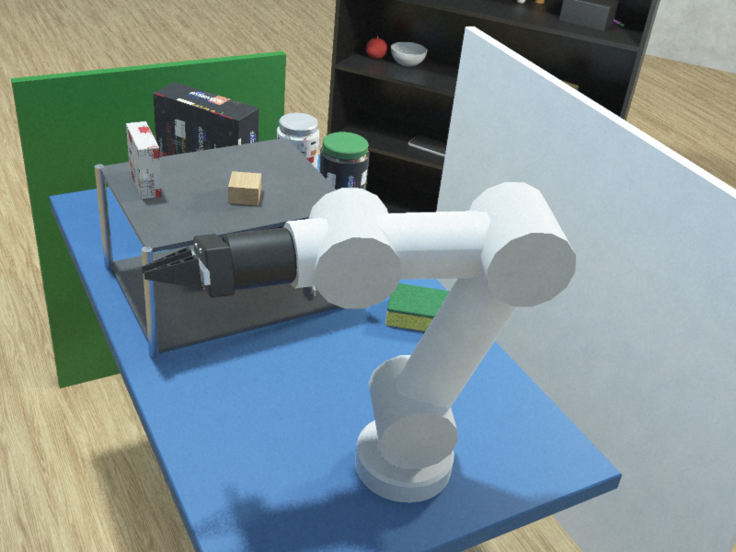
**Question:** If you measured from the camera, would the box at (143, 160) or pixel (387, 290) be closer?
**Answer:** Pixel (387, 290).

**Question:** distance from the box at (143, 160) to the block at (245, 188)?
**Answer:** 0.5 feet.

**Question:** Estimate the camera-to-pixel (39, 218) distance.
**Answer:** 5.8 feet.

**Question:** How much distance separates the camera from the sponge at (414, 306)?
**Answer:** 4.3 feet.

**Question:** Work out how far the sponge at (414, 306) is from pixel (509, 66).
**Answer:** 2.0 feet.

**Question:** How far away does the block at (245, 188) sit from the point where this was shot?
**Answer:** 4.0 feet.

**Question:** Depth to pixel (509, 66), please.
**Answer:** 5.5 feet.

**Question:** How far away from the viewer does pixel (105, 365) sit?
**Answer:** 6.8 feet.

